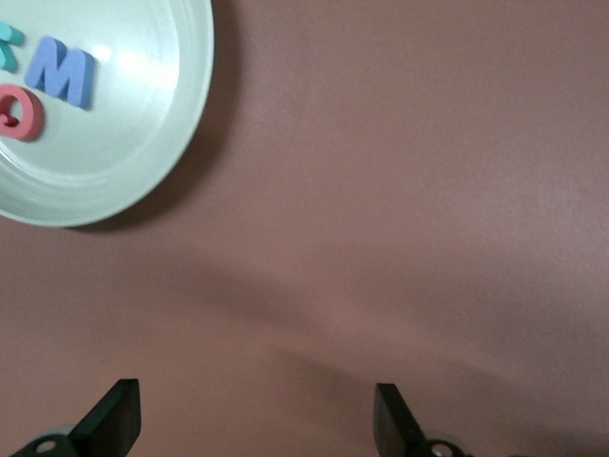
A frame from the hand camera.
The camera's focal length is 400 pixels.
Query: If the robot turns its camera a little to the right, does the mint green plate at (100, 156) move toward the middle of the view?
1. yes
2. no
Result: 2
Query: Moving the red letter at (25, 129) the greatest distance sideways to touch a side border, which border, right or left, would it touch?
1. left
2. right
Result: 2
